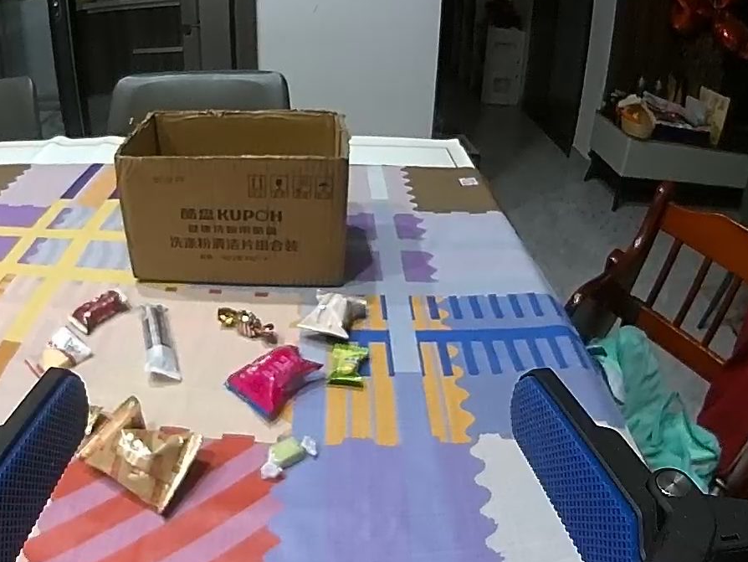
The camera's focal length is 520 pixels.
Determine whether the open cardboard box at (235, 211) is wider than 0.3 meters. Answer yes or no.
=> no
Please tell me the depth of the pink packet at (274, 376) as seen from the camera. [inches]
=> 16.0 inches
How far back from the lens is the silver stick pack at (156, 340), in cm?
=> 45.6 centimeters
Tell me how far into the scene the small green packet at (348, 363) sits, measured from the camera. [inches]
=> 17.2 inches
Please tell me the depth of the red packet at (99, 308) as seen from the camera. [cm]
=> 49.7 centimeters
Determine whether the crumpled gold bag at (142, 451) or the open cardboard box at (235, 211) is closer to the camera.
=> the crumpled gold bag
